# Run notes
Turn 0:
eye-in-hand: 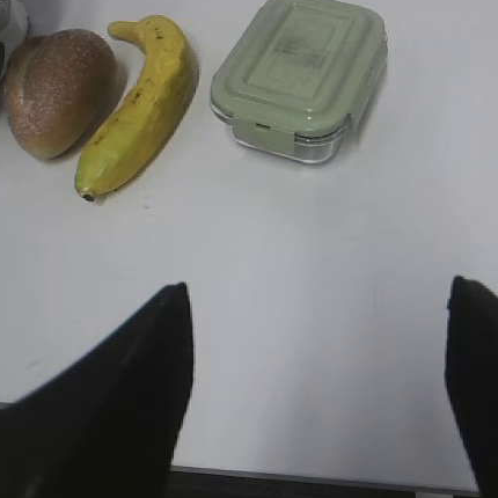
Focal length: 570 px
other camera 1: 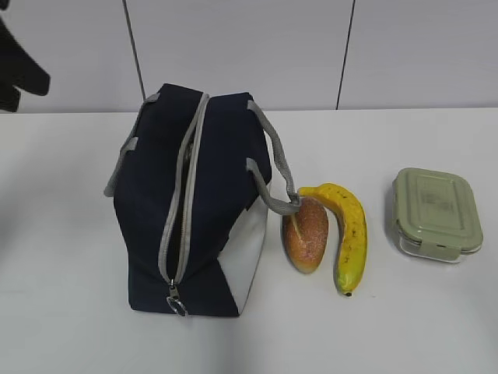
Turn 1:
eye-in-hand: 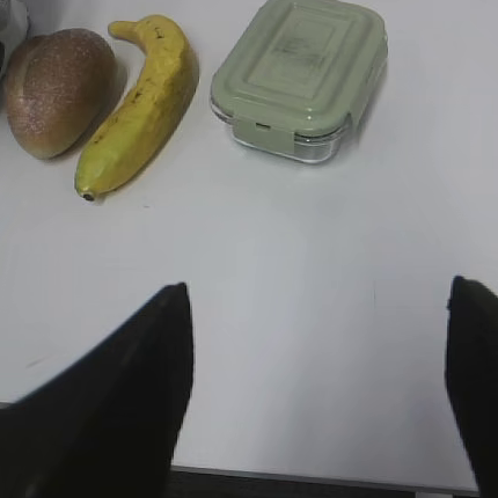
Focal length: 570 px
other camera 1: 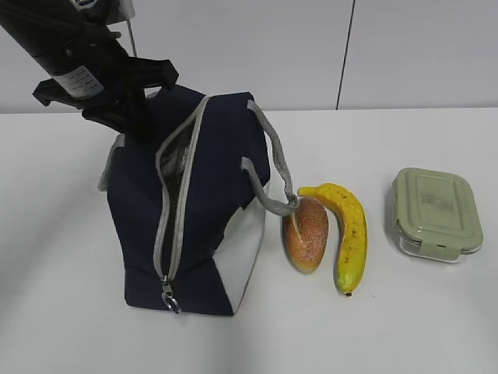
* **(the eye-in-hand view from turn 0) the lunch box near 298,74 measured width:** 111 millimetres
